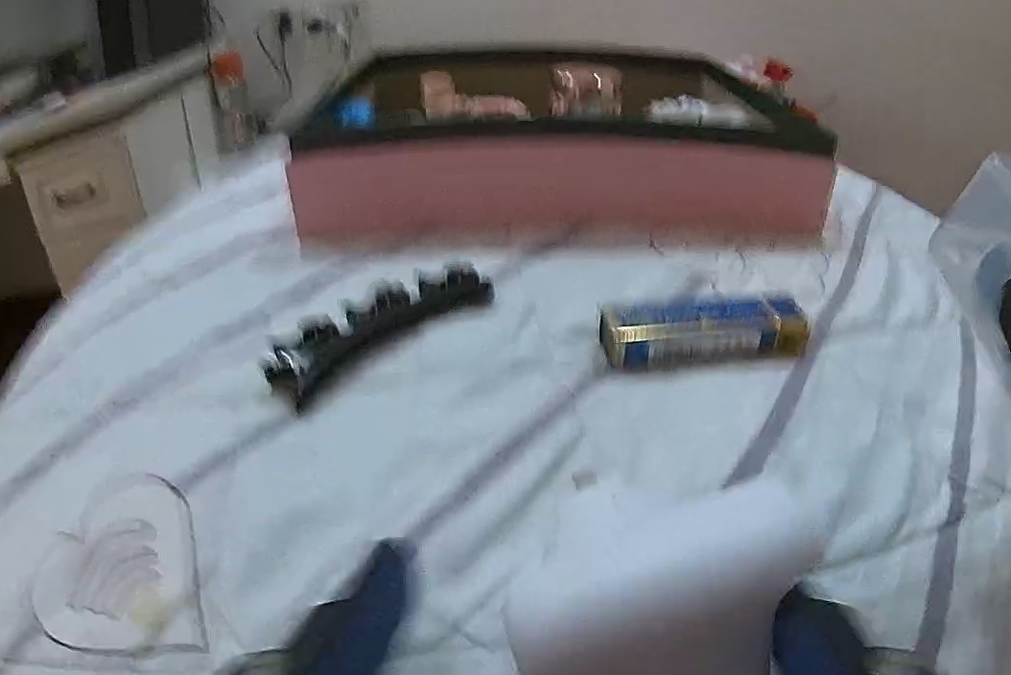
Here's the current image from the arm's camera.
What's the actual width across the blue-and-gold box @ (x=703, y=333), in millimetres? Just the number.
26
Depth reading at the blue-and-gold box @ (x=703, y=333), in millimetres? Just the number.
205
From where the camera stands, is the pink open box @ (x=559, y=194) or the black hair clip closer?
black hair clip
